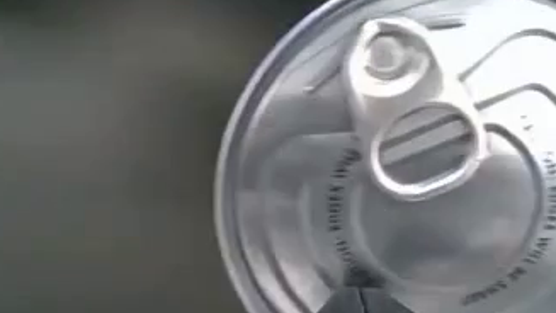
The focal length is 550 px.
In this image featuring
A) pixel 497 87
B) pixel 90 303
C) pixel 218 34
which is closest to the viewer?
pixel 497 87

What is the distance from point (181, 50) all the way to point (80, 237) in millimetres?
57

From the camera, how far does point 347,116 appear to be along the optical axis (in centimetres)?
11.6

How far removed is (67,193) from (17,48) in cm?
3.7

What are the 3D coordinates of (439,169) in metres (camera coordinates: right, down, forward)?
(0.034, 0.003, 0.114)

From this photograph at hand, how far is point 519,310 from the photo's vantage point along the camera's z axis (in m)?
0.118

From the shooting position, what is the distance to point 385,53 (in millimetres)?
114

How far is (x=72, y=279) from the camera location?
15.2 centimetres

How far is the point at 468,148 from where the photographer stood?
0.370 ft

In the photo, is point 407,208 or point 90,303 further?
point 90,303

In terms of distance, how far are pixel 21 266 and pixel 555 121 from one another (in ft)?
0.456

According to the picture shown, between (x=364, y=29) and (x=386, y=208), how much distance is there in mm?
37

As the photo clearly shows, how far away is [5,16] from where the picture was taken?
0.136 metres

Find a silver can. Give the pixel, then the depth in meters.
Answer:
(456, 165), 0.114 meters

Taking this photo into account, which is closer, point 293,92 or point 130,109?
point 293,92

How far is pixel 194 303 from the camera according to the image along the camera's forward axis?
5.94 inches

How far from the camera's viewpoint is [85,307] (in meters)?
0.154

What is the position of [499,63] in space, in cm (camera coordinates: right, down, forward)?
(4.5, -1.9, 11.2)
